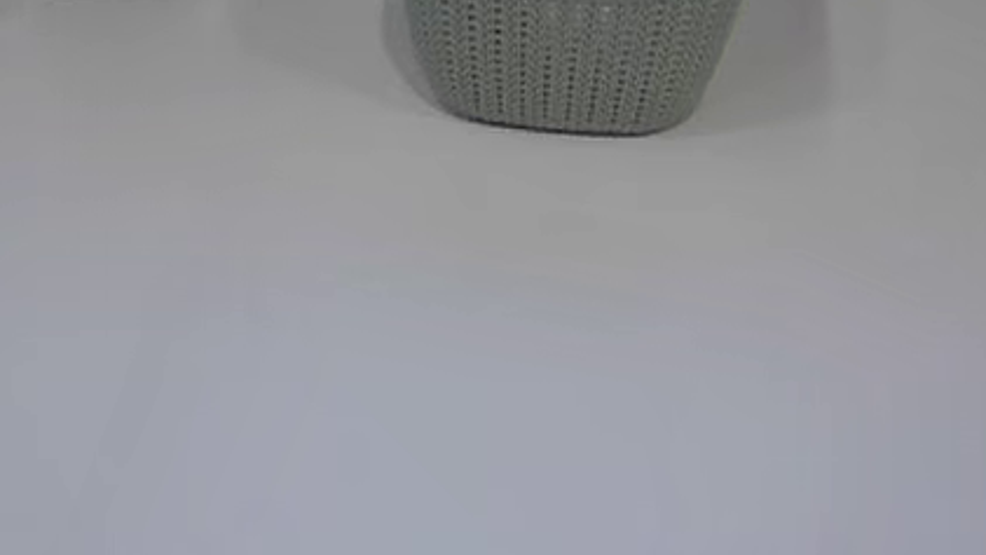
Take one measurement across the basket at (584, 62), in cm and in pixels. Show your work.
Real size ≈ 13.2 cm
Edge pixels: (413, 33), (729, 33)
Size in the image = 729 - 413 = 316 px
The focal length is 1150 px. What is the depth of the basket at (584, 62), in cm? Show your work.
Depth = focal length * real size / size in the image = 1150 * 13.2 / 316 = 48.0 cm
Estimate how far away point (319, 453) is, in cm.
40.5
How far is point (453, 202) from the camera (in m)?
0.486
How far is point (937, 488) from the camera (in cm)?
39.9
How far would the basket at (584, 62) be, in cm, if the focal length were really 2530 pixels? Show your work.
Depth = focal length * real size / size in the image = 2530 * 13.2 / 316 = 105.7 cm
